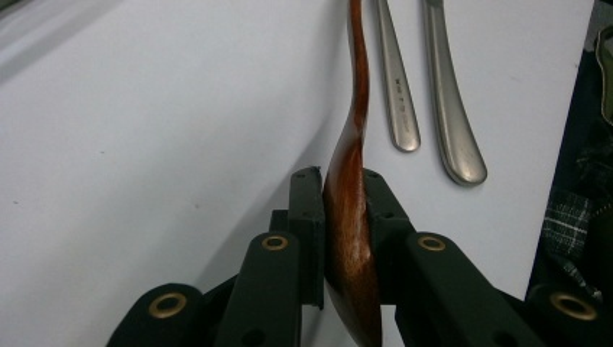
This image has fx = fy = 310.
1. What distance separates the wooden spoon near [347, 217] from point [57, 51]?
157 mm
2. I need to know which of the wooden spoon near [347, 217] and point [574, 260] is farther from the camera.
Point [574, 260]
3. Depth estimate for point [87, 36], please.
149 mm
